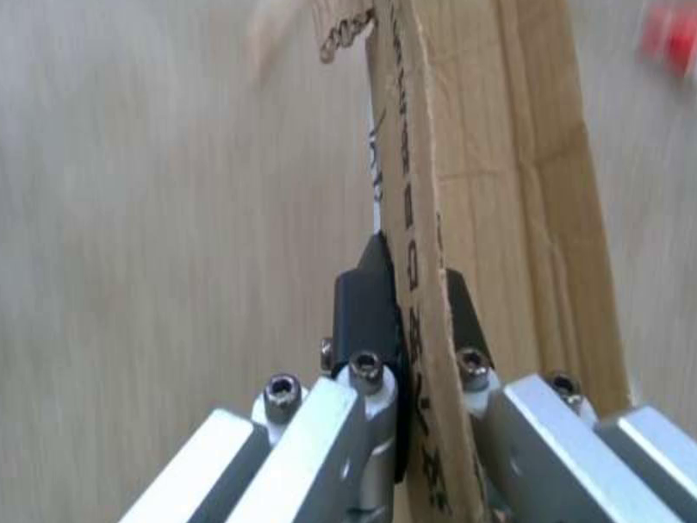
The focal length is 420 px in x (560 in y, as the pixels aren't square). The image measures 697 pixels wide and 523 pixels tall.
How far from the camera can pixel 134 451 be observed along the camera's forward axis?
0.234m

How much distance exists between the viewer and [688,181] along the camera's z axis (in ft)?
1.212

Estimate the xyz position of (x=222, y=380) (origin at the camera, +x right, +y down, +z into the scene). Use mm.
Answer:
(-78, 55, 255)

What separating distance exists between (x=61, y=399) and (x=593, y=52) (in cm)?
50.6

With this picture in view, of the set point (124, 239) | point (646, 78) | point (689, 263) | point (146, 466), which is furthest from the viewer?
point (646, 78)

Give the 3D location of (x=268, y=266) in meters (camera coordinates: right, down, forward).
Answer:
(-0.055, 0.003, 0.286)

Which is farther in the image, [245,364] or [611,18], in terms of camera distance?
[611,18]

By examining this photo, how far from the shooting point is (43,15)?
34.2 centimetres

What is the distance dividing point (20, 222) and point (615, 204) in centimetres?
45.2

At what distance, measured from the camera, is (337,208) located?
1.018 feet

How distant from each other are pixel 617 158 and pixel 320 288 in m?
0.288

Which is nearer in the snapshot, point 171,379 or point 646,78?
point 171,379

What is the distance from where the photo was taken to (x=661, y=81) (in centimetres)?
41.7

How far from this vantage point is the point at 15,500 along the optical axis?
21.9 centimetres

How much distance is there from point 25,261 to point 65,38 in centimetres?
15.6

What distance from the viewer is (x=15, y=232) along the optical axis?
27.2 cm

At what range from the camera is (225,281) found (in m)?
0.278

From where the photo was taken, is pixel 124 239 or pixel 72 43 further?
pixel 72 43

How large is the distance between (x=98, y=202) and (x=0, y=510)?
147 mm

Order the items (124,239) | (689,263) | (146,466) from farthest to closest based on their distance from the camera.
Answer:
(689,263), (124,239), (146,466)

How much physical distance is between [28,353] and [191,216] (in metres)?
0.113

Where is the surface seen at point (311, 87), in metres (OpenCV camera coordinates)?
(-0.032, -0.111, 0.351)

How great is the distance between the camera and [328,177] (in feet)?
1.049
